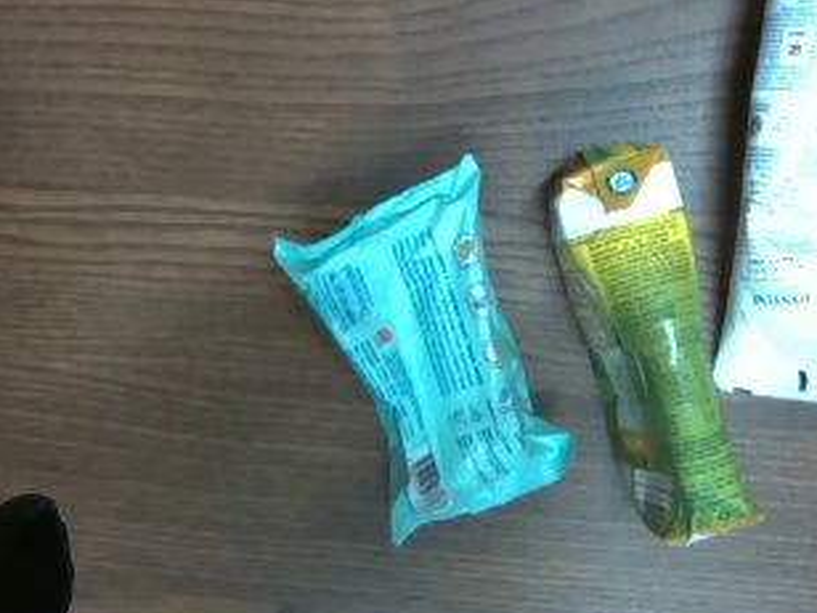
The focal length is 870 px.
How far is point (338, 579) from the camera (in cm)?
34.8
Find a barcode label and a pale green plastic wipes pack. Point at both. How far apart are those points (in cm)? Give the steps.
Barcode label: pixel (428, 492), depth ≈ 32.1 cm
Pale green plastic wipes pack: pixel (391, 279), depth ≈ 31.6 cm
Gap across the image ≈ 8.0 cm
Depth gap = 32.1 − 31.6 = 0.5 cm
Distance = √(gap across the image² + depth gap²) = √(8.0² + 0.5²) = 8.0 cm
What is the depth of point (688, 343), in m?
0.28
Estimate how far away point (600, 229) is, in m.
0.29
